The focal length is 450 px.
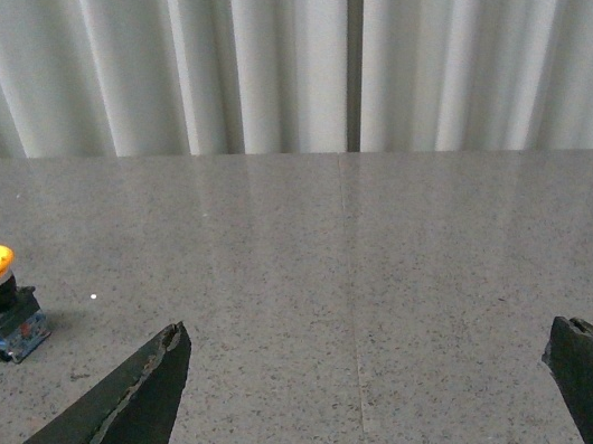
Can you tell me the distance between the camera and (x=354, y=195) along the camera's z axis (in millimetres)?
551

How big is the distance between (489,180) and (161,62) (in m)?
0.511

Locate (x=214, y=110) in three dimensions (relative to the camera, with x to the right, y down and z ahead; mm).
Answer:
(-126, -173, 700)

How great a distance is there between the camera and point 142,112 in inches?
27.89

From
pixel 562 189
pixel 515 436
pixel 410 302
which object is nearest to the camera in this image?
pixel 515 436

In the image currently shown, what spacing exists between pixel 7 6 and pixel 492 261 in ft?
2.297

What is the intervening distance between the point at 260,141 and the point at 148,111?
0.595 feet

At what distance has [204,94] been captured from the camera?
68.0 cm

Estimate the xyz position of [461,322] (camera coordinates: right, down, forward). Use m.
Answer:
(0.128, 0.078, 0.336)

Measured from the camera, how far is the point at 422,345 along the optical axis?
0.317 metres

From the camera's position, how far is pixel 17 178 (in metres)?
0.644

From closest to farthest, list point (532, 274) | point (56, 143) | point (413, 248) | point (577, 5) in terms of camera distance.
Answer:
1. point (532, 274)
2. point (413, 248)
3. point (577, 5)
4. point (56, 143)

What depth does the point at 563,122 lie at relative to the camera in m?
0.685

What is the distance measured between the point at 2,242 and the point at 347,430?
41.9cm

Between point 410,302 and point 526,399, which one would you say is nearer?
point 526,399

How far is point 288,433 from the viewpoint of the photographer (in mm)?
259

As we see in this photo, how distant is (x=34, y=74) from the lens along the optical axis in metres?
0.679

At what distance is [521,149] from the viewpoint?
68.4 centimetres

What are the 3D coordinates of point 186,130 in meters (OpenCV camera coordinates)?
(-0.182, -0.152, 0.753)

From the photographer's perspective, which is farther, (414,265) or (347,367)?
(414,265)

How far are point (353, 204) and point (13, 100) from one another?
0.536 meters

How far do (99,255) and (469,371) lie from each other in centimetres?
35.4

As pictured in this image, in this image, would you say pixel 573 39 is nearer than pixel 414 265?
No
